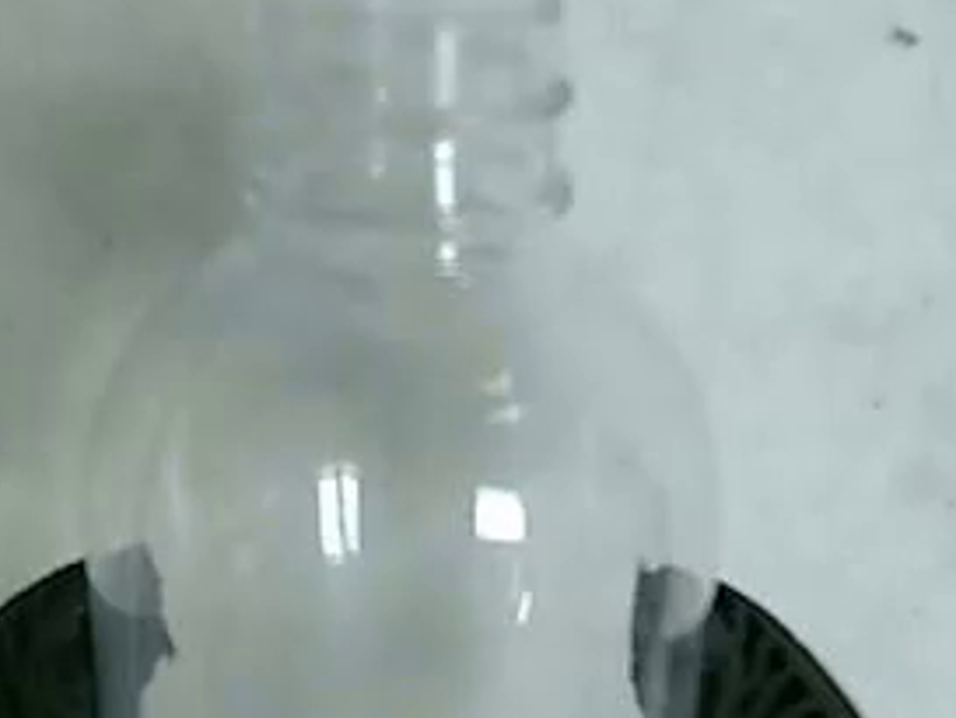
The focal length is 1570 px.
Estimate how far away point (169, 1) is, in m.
0.127
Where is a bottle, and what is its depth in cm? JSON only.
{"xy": [404, 453], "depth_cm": 13.7}
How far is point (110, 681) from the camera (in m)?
0.130
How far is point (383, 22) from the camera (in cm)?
12.9
